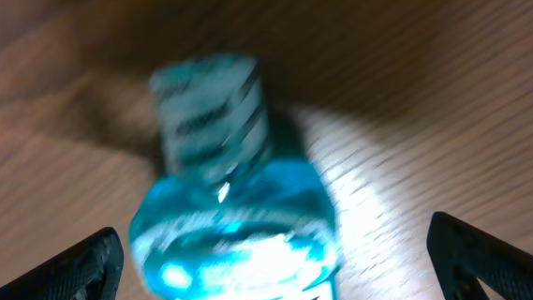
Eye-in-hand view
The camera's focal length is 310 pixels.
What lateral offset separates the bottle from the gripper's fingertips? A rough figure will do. 1 cm left.
